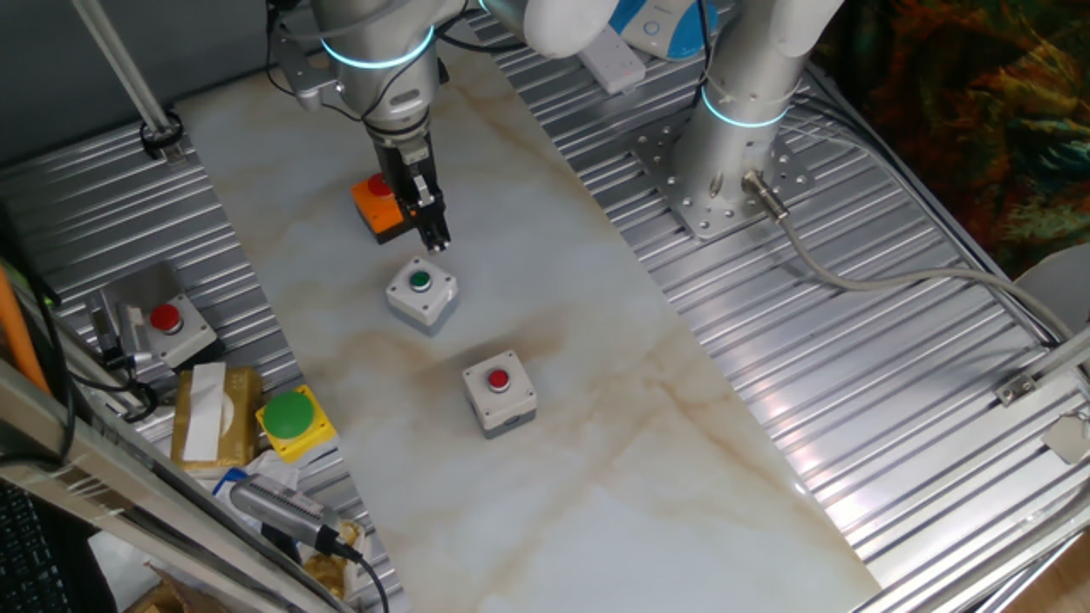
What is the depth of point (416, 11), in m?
0.66
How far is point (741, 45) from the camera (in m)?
0.98
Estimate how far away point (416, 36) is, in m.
0.68
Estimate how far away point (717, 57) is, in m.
1.03
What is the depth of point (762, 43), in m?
0.96
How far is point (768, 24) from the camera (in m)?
0.92
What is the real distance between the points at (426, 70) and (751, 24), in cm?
44.2
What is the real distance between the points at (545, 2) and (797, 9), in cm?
41.3
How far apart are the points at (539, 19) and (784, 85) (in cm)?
52.3
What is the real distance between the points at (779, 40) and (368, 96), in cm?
51.1
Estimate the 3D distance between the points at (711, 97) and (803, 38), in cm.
15.7
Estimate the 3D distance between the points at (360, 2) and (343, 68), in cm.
8.8
